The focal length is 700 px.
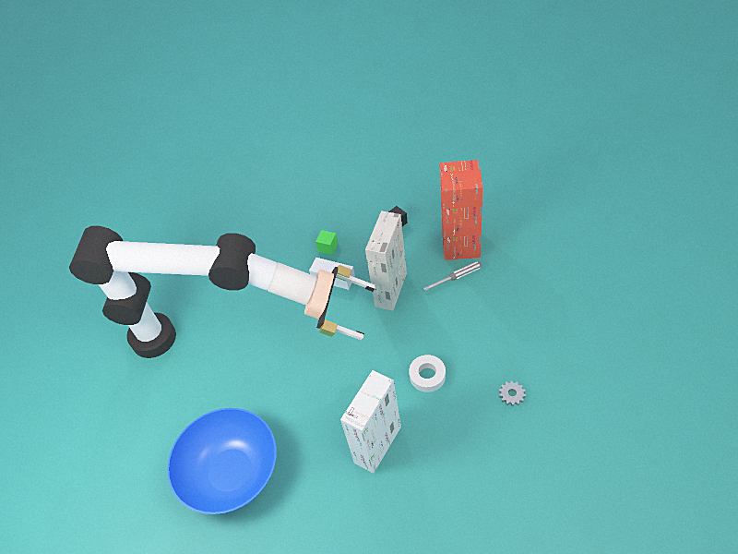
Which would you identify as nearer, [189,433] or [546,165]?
[189,433]

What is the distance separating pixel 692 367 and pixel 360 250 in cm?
66.3

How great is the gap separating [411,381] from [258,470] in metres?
0.306

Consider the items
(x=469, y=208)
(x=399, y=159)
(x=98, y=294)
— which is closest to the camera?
(x=469, y=208)

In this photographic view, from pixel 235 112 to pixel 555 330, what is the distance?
97.6cm

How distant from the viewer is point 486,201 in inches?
59.03

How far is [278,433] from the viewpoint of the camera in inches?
48.35

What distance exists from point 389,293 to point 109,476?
591mm

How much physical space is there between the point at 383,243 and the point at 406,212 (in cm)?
25.1

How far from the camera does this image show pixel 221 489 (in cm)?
117.3

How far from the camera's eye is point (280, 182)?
1.600 meters

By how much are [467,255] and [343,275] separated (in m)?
0.293

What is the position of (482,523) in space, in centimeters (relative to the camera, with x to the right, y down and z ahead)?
(17.9, 38.7, 110.0)

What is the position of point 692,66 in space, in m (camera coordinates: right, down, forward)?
(0.782, -0.510, 1.690)

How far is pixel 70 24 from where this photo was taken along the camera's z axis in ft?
6.861

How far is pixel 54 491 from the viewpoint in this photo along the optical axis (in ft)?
3.959

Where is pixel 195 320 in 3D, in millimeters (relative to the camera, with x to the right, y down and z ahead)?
(-346, 87, 1392)

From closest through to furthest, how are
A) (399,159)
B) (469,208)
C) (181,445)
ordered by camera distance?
(181,445) < (469,208) < (399,159)

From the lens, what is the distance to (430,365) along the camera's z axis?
4.144 feet

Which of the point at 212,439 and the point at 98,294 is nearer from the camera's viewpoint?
the point at 212,439

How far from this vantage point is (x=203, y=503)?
1.144 m

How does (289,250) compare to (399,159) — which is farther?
(399,159)

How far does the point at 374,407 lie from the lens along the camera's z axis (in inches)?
41.31
